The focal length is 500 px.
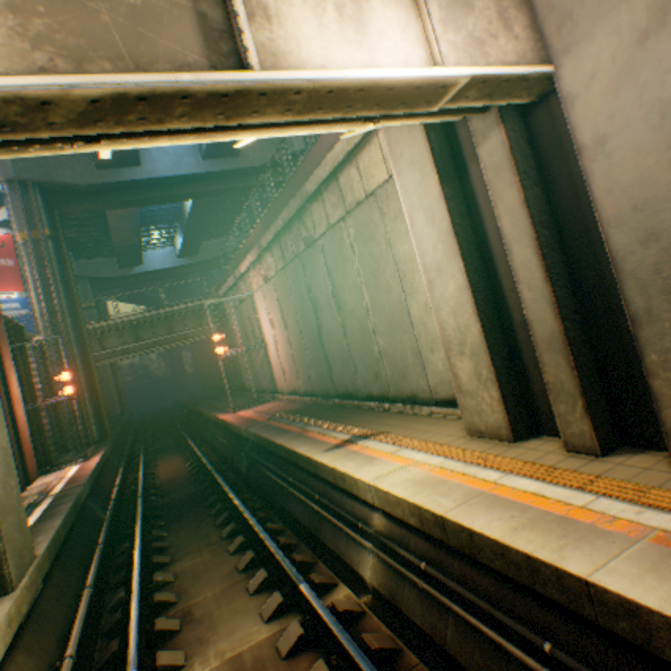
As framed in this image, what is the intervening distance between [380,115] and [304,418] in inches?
433

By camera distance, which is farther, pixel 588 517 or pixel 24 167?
pixel 24 167

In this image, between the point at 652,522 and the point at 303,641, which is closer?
the point at 652,522

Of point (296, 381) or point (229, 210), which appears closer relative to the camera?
point (296, 381)

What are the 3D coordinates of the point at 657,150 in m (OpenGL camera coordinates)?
(2.82, 1.62, -3.98)

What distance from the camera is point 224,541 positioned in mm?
10831

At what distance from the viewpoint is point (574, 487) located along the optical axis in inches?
200

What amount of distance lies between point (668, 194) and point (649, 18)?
1485 millimetres

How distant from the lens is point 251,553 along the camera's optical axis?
926cm

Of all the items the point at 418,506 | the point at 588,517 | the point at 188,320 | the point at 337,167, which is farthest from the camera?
the point at 188,320

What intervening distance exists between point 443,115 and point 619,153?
2.04 meters

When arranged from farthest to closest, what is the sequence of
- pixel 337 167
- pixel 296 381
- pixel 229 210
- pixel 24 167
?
pixel 229 210 → pixel 24 167 → pixel 296 381 → pixel 337 167

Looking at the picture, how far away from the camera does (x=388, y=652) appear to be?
564 cm

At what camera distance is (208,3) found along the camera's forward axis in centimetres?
374

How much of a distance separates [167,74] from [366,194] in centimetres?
775

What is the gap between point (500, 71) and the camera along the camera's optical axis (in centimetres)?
447

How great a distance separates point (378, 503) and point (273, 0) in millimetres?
6165

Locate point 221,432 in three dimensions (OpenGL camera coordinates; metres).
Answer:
(-4.65, -3.94, -22.52)

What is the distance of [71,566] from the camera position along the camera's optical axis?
1060 centimetres

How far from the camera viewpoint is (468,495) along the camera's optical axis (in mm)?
5812

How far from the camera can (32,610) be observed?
813 cm

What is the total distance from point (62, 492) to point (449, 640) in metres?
12.8

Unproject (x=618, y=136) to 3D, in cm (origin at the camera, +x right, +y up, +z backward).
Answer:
(264, 186, -427)
